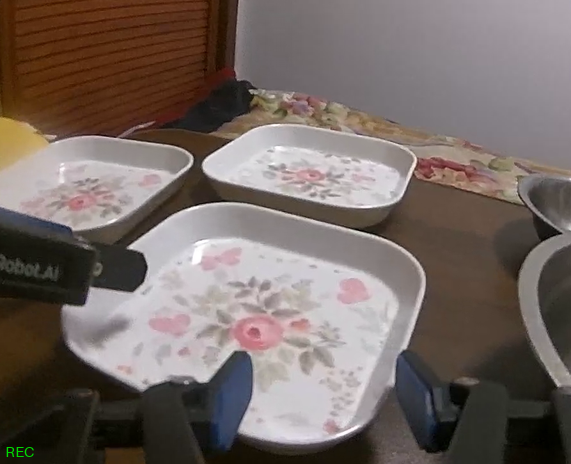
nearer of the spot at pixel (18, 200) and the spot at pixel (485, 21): The spot at pixel (18, 200)
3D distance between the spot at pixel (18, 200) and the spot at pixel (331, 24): 1.97 m
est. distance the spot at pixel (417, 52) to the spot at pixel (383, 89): 0.23 m
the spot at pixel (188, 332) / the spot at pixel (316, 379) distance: 0.05 m
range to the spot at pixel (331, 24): 2.00 m
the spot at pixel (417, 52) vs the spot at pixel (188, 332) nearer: The spot at pixel (188, 332)
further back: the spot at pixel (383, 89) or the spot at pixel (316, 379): The spot at pixel (383, 89)
